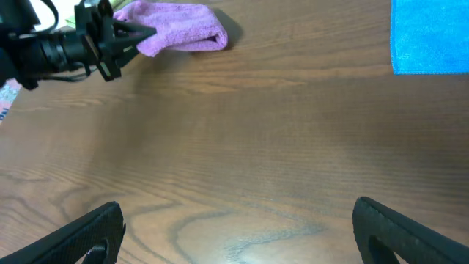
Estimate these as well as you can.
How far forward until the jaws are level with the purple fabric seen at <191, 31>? 32.6 centimeters
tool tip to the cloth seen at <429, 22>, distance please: 33.0 centimeters
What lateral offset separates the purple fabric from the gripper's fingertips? 6.5 centimeters to the left
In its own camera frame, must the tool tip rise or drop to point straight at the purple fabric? Up
